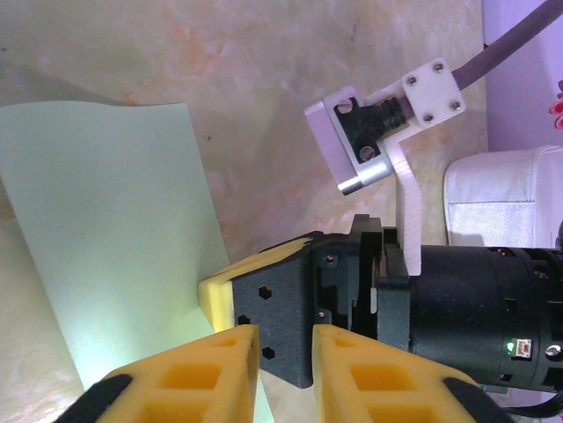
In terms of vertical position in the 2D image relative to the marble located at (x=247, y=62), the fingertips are further down.
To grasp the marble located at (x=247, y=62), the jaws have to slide left.
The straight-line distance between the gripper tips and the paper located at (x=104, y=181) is 10.6 centimetres.
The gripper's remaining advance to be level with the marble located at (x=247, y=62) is 15.7 centimetres.
